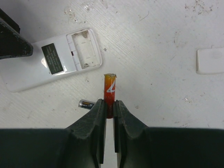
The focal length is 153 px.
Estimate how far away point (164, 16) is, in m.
0.204
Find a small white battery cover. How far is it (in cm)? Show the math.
Pixel: (213, 60)
Endpoints: (213, 48), (214, 74)
Size in the image = sqrt((214 - 213)^2 + (74 - 48)^2) = 26 px
True size ≈ 3.6 cm
Distance = focal length * true size / size in the image = 153 * 3.6 / 26 = 21.2 cm
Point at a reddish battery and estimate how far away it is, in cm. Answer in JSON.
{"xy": [110, 91], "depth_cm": 13.9}
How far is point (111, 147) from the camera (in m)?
0.233
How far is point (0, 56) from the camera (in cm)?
14.7
